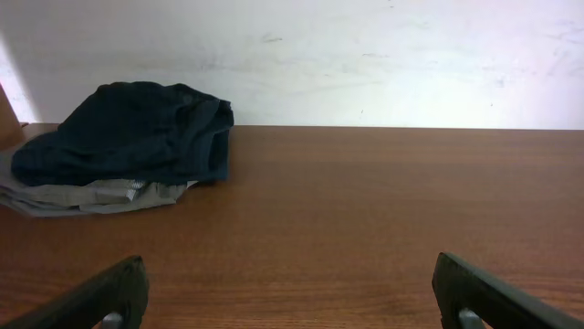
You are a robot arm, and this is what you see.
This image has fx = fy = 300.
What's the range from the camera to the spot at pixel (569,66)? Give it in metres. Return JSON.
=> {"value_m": 0.566}
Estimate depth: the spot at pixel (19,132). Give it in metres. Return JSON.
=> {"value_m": 0.578}
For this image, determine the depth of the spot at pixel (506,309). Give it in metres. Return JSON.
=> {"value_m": 0.064}
